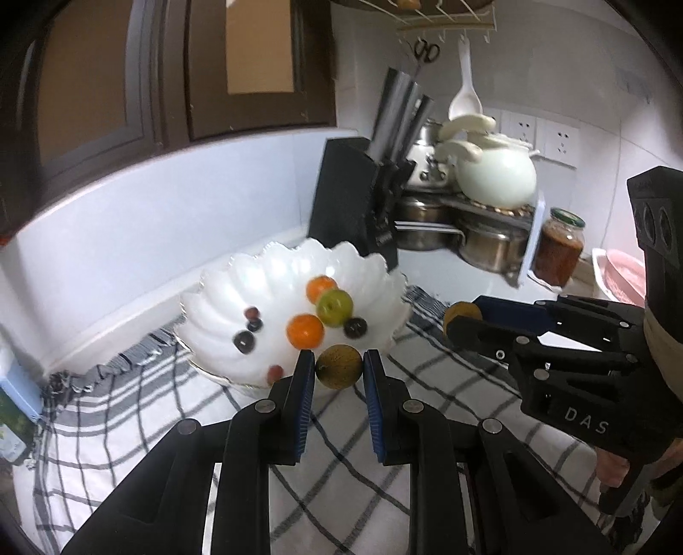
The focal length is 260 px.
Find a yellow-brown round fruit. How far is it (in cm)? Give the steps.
Position in the image: (340, 365)
Opposite edges: (322, 383), (356, 350)
Apparent size = √((356 − 322)² + (383 − 350)²) = 47 px
Physical size ≈ 2.3 cm
Distance = focal length × physical size ÷ apparent size = 260 × 2.3 ÷ 47 = 12.7 cm
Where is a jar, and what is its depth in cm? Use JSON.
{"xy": [560, 243], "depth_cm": 35.7}
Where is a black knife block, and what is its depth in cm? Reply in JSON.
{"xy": [352, 197], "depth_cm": 37.5}
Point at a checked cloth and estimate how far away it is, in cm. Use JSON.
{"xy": [337, 501], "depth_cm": 16.8}
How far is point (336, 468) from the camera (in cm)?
19.5
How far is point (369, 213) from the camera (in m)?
0.38
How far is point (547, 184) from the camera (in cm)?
41.2
